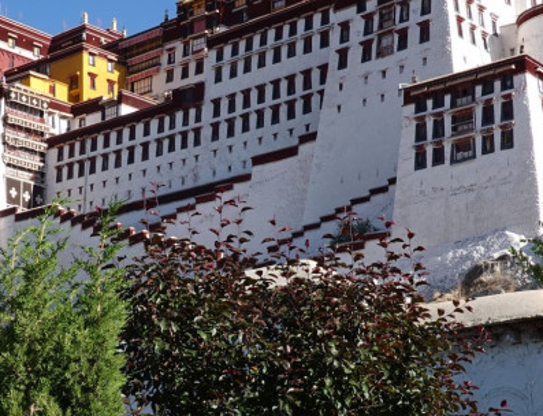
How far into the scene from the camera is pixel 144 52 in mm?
64322

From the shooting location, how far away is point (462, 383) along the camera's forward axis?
9.52 meters

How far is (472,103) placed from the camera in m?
41.0

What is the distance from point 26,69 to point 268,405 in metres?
57.7

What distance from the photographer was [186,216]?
4578 cm

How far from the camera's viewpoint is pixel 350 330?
8734 mm

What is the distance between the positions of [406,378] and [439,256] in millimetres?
30587

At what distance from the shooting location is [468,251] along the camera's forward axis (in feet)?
126

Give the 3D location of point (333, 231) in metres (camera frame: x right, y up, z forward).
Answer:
(1.96, -0.77, 40.99)

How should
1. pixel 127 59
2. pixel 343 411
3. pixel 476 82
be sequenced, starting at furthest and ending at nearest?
pixel 127 59, pixel 476 82, pixel 343 411

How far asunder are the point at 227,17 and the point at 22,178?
514 inches

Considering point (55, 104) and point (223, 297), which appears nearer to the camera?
point (223, 297)

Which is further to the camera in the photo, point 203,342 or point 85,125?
point 85,125

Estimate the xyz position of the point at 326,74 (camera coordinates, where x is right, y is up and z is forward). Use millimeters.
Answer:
(2082, 5119, 49724)

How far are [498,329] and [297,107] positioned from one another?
39.9 m

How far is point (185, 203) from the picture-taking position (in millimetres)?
47875

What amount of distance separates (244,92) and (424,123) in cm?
1215

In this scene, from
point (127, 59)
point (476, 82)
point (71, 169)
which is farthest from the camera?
point (127, 59)

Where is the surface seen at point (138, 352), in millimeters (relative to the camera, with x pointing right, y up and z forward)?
(-959, -1044, 9133)

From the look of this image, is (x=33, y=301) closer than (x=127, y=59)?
Yes

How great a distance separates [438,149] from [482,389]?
3077 cm

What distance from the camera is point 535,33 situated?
47.1 m

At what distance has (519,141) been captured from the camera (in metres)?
39.2
